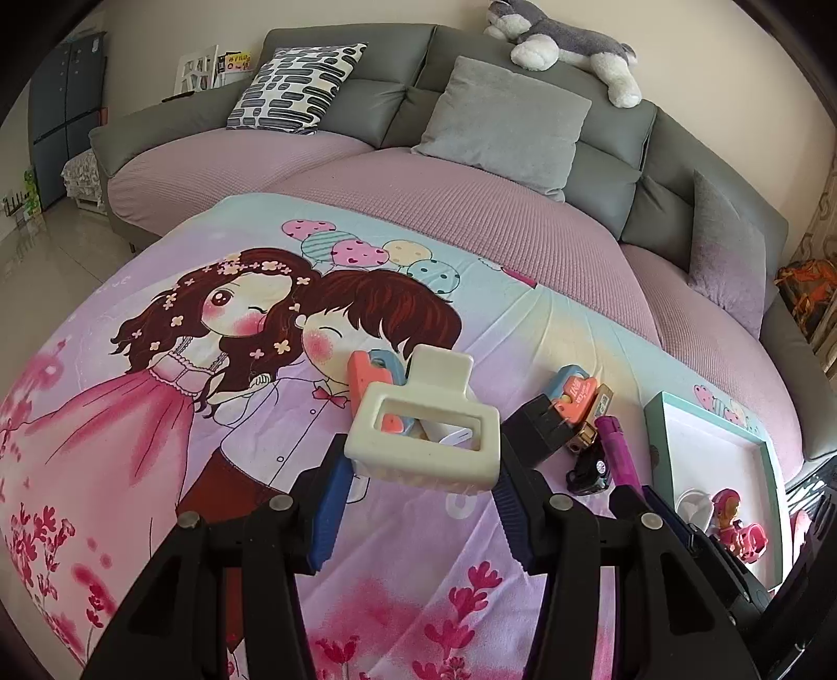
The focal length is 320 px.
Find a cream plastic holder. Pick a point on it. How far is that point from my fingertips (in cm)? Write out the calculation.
Where the fingertips would meet: at (416, 444), depth ~ 13.1 cm
Cream plastic holder: at (437, 381), depth ~ 12.2 cm
Ahead = object depth - fingertip depth = 12.2 - 13.1 = -0.9 cm
Right of the fingertips ~ 0.8 cm
Down from the fingertips ~ -2.7 cm
Total distance = sqrt(ahead**2 + right**2 + down**2) = sqrt((-0.9)**2 + 0.8**2 + (-2.7)**2) = 3.0 cm
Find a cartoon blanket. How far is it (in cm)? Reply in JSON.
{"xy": [193, 386], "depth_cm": 20.1}
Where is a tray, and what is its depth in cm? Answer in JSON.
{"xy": [681, 444], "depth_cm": 25.7}
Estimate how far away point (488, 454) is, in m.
0.101
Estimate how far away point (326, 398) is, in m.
0.228
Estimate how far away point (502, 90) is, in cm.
60.4
